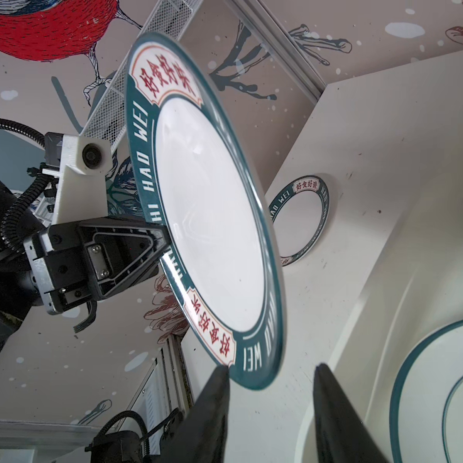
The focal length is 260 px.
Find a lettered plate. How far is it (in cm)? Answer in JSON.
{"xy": [196, 182], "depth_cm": 15.3}
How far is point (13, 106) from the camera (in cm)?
46.1
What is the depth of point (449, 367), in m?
0.226
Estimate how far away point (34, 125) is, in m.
0.480
